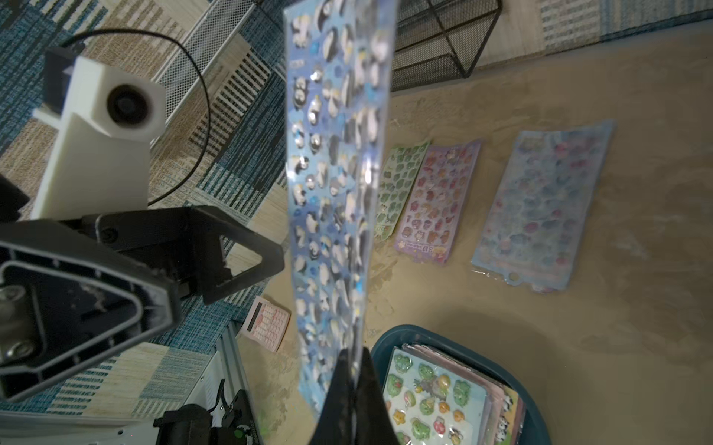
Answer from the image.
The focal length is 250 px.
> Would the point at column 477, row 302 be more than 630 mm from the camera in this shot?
No
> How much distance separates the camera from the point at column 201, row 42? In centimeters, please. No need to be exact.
51 cm
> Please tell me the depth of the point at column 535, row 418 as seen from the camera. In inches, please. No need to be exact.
7 in
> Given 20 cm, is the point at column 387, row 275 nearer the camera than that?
No
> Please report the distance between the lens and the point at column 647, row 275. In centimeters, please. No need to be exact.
21 cm
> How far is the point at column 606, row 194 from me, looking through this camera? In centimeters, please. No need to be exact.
26 cm
